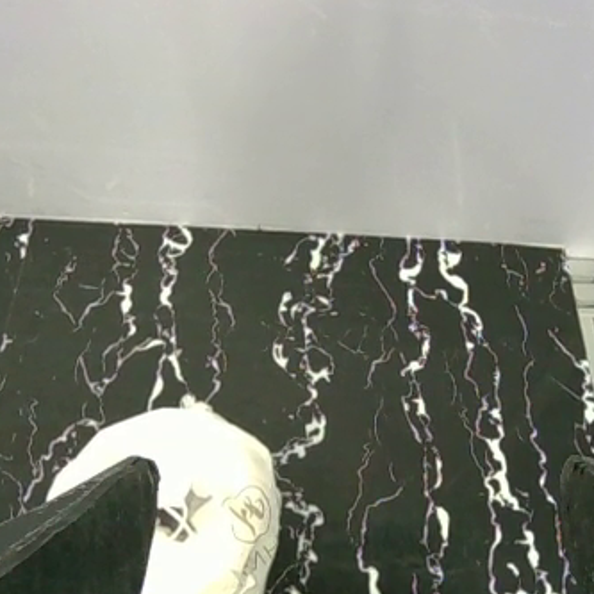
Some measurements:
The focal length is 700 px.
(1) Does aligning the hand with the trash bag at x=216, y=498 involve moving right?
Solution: no
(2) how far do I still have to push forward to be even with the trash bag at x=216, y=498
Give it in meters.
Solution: roughly 0.148 m
